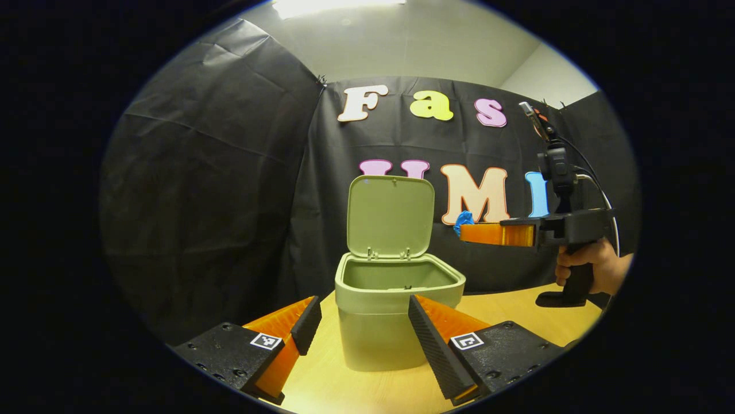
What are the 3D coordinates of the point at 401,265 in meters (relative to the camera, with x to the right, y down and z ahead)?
(0.075, 0.144, 0.386)

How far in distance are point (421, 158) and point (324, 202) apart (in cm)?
52.1

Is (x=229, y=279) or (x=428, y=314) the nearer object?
(x=428, y=314)

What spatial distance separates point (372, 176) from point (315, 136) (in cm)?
72.3

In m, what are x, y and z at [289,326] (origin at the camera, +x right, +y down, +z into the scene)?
(-0.048, 0.082, 0.081)

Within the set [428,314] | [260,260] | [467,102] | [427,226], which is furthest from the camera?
[467,102]

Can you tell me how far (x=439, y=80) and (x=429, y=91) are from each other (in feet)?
0.472

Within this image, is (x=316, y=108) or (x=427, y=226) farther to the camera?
(x=316, y=108)

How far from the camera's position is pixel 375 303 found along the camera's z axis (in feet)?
0.664

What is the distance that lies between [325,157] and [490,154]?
2.699 ft

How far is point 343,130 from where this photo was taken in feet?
2.798

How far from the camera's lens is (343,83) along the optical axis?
2.906 feet

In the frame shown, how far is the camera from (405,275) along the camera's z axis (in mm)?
387

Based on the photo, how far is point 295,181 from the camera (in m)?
0.846

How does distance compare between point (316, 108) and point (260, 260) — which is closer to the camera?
point (260, 260)

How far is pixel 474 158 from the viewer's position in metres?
0.708

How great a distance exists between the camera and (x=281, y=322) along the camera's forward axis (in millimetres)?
84

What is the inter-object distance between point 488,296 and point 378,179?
0.669 meters

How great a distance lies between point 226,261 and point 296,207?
0.479m

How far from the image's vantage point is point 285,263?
80.6 cm

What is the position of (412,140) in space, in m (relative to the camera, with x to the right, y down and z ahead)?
(0.210, -0.364, 0.773)

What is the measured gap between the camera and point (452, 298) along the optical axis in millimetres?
207

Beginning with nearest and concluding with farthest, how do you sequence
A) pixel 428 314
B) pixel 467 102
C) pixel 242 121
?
pixel 428 314, pixel 242 121, pixel 467 102
